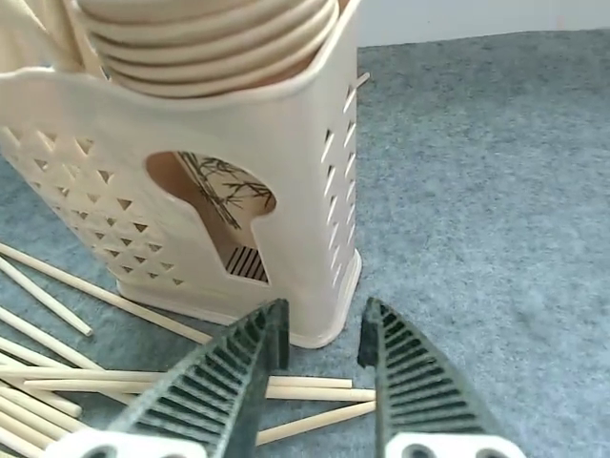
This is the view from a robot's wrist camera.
pixel (x=463, y=216) camera distance: 28.2 cm
nearer the camera, pixel (x=187, y=157) or pixel (x=163, y=364): pixel (x=187, y=157)
pixel (x=516, y=288) compared to pixel (x=224, y=112), nearer: pixel (x=224, y=112)
pixel (x=463, y=216) ↔ pixel (x=224, y=112) distance: 20.6 cm
farther one between pixel (x=467, y=278) and pixel (x=335, y=77): pixel (x=467, y=278)
range pixel (x=187, y=157) to pixel (x=163, y=364): 13.5 cm
pixel (x=335, y=77)–pixel (x=467, y=278) distance: 16.3 cm
